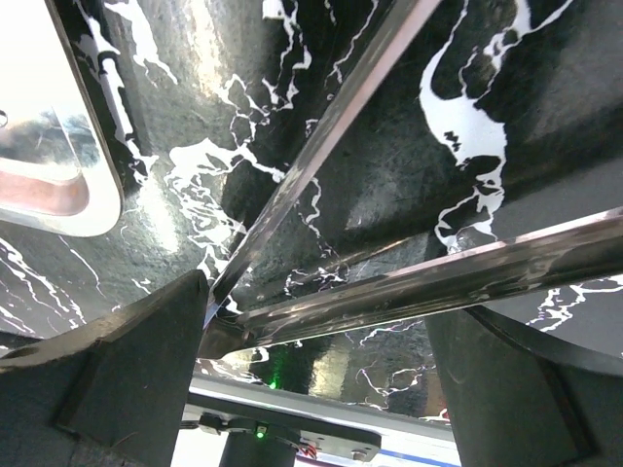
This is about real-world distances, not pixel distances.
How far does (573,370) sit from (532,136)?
60 mm

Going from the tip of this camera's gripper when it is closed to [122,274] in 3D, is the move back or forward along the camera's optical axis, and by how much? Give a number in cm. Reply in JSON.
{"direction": "forward", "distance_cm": 4.5}

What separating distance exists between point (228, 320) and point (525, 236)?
5.81 inches

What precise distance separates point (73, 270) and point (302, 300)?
0.130m

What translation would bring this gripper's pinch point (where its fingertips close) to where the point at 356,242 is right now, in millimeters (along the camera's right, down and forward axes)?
(17, -17, -8)

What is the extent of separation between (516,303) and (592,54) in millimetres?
97

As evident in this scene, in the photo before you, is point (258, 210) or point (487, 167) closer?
point (487, 167)

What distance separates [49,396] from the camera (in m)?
0.064

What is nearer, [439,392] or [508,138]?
[508,138]

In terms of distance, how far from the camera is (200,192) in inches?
5.36

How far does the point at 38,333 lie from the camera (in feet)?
0.956

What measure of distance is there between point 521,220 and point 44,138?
0.526ft

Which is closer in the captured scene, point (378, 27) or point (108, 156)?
point (378, 27)

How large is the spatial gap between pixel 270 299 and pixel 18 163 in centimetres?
11.5

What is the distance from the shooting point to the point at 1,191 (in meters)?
0.147

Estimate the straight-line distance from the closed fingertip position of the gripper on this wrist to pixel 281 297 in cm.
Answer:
3.6

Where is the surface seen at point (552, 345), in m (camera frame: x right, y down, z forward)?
(0.051, 0.023, 0.081)

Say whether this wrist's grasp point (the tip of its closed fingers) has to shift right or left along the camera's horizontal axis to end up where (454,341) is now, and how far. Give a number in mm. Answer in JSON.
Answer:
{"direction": "right", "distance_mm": 43}

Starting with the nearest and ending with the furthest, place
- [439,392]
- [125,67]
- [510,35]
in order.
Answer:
[510,35] → [125,67] → [439,392]

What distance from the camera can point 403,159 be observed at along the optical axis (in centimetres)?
10.9

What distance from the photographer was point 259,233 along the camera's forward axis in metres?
0.136

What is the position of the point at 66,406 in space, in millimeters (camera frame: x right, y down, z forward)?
(-45, 30, 68)

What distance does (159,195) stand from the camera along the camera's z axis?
0.466ft

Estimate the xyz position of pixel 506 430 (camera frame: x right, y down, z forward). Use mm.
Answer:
(42, 42, 82)

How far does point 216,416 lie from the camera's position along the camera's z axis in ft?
1.112

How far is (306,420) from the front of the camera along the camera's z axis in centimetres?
31.9

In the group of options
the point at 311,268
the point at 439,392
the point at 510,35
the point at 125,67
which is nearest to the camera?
the point at 510,35
